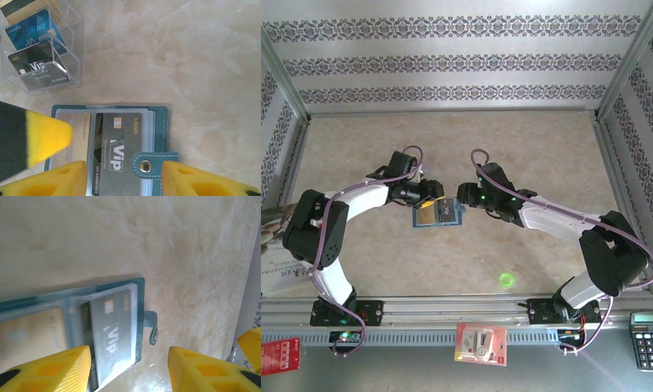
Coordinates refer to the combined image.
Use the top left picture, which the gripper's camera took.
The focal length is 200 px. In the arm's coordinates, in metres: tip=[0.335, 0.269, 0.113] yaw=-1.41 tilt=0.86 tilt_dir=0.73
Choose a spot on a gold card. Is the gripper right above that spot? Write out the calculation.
Gold card: pixel (25, 0)
Spot straight below the gripper: (183, 158)
Offset right in the picture ≈ -0.166 m
Offset up in the picture ≈ 0.190 m
Picture right, in the arm's axes = (cos(yaw), sin(yaw)) = (cos(-1.41), sin(-1.41)) = (0.160, -0.987)
Picture up, in the arm's axes = (-sin(yaw), cos(yaw)) = (0.987, 0.160)
Move = offset right * picture right + offset up * picture up = -0.166 * (0.160, -0.987) + 0.190 * (0.987, 0.160) = (0.161, 0.194) m
Goal = tip + move = (0.335, 0.269) + (0.161, 0.194) = (0.496, 0.463) m
Length of the move = sqrt(0.161^2 + 0.194^2) = 0.252 m
Lined up (within 0.02 m)? 0.252 >= 0.02, so no
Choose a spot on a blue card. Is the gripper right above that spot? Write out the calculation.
Blue card: pixel (32, 30)
Spot straight below the gripper: (183, 158)
Offset right in the picture ≈ -0.164 m
Offset up in the picture ≈ 0.153 m
Picture right, in the arm's axes = (cos(yaw), sin(yaw)) = (cos(-1.41), sin(-1.41)) = (0.160, -0.987)
Picture up, in the arm's axes = (-sin(yaw), cos(yaw)) = (0.987, 0.160)
Move = offset right * picture right + offset up * picture up = -0.164 * (0.160, -0.987) + 0.153 * (0.987, 0.160) = (0.125, 0.186) m
Goal = tip + move = (0.335, 0.269) + (0.125, 0.186) = (0.460, 0.455) m
Length of the move = sqrt(0.125^2 + 0.186^2) = 0.224 m
Lined up (within 0.02 m)? 0.224 >= 0.02, so no
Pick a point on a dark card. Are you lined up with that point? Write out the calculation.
Dark card: pixel (37, 63)
Spot straight below the gripper: (183, 158)
Offset right in the picture ≈ -0.168 m
Offset up in the picture ≈ 0.114 m
Picture right, in the arm's axes = (cos(yaw), sin(yaw)) = (cos(-1.41), sin(-1.41)) = (0.160, -0.987)
Picture up, in the arm's axes = (-sin(yaw), cos(yaw)) = (0.987, 0.160)
Move = offset right * picture right + offset up * picture up = -0.168 * (0.160, -0.987) + 0.114 * (0.987, 0.160) = (0.086, 0.184) m
Goal = tip + move = (0.335, 0.269) + (0.086, 0.184) = (0.421, 0.453) m
Length of the move = sqrt(0.086^2 + 0.184^2) = 0.203 m
Lined up (within 0.02 m)? 0.203 >= 0.02, so no
